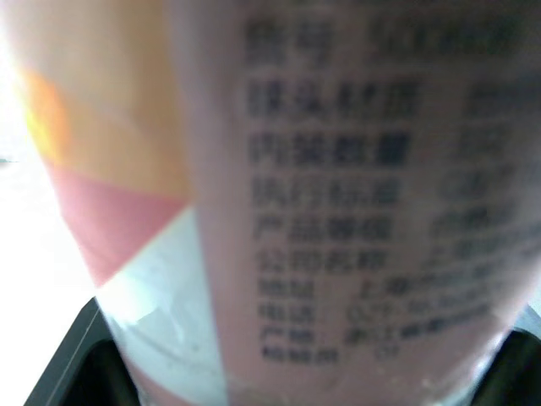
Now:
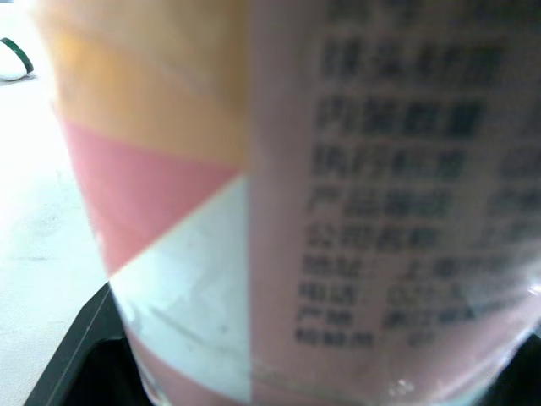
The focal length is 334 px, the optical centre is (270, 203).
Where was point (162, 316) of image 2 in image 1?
moved
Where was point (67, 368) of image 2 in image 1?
on the gripper
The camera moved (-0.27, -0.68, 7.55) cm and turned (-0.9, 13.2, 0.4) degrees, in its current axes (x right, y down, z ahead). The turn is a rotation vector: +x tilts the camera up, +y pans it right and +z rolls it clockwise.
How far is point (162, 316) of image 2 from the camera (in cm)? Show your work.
Match in image 1: it moved, so can't triangulate
Estimated depth ≈ 5.4 cm
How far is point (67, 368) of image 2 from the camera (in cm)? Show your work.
Match in image 1: it moves with the camera, so can't triangulate
Estimated depth ≈ 5.0 cm
